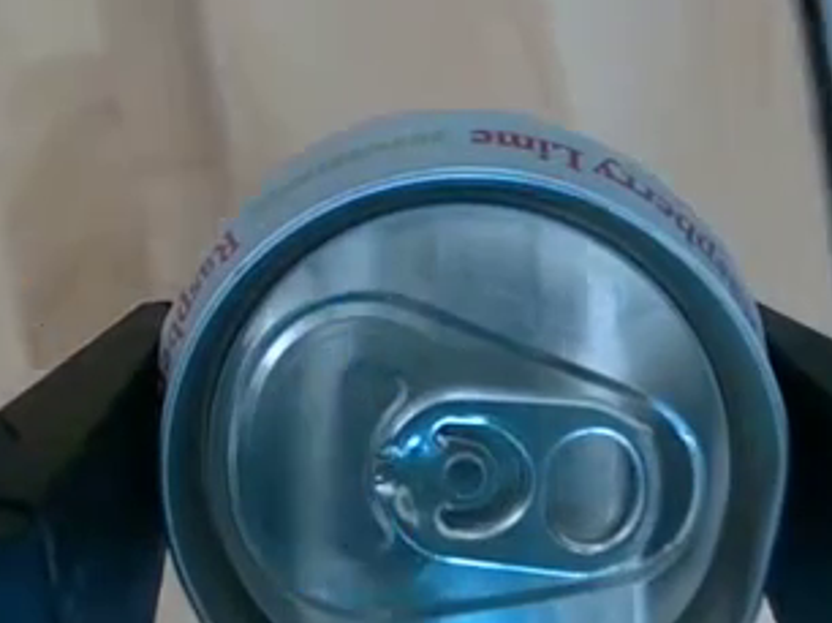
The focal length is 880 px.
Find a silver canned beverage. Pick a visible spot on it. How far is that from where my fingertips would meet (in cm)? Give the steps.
Where the fingertips would meet: pixel (434, 361), depth ~ 10.9 cm
Silver canned beverage: pixel (471, 425), depth ~ 7.9 cm
Ahead = object depth - fingertip depth = 7.9 - 10.9 = -3.0 cm
Right of the fingertips ~ 0.1 cm
Down from the fingertips ~ 0.1 cm
Straight-line distance = sqrt(ahead**2 + right**2 + down**2) = sqrt((-3.0)**2 + 0.1**2 + 0.1**2) = 3.0 cm
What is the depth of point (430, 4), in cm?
28.2
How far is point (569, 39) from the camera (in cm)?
28.9
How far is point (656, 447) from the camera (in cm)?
7.9
